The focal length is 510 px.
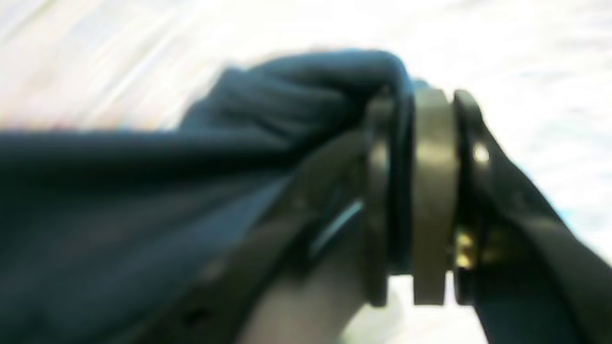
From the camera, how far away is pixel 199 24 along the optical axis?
387 millimetres

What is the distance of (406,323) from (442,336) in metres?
0.02

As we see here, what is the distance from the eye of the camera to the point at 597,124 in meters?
0.35

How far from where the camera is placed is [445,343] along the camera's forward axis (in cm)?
29.1

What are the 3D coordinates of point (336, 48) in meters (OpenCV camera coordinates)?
(0.024, -0.093, 0.382)

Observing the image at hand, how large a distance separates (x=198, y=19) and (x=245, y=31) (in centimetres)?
3.3

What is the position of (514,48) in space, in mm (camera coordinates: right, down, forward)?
(169, -102, 386)

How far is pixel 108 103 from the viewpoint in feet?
1.17

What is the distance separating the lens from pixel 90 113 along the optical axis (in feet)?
1.17

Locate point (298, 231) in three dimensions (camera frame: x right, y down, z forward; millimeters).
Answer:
(-1, 9, 80)

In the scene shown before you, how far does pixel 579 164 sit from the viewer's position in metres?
0.34

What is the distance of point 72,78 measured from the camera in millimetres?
366

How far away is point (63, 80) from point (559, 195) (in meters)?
0.34

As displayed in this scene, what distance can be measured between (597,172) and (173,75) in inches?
12.06

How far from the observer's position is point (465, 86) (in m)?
0.37

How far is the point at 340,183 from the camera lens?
9.2 cm
